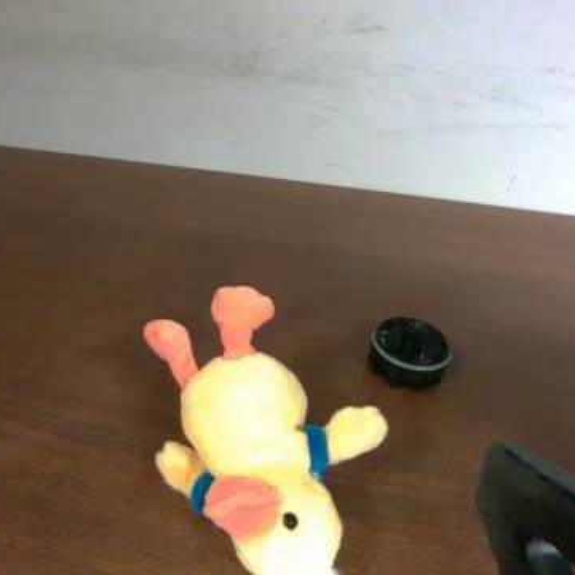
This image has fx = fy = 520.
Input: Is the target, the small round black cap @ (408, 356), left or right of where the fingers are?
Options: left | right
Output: right
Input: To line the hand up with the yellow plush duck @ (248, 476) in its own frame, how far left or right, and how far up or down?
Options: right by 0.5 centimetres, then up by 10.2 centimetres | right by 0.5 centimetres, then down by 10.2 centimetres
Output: right by 0.5 centimetres, then down by 10.2 centimetres
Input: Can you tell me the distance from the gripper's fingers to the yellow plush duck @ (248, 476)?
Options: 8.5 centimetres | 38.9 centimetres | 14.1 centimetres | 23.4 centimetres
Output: 14.1 centimetres
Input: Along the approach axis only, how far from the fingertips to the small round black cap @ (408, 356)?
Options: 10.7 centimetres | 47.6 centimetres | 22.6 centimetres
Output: 22.6 centimetres
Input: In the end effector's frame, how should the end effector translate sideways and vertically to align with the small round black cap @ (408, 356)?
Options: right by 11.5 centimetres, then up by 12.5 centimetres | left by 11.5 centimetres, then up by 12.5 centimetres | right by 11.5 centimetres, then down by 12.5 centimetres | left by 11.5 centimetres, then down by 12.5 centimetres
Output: right by 11.5 centimetres, then down by 12.5 centimetres
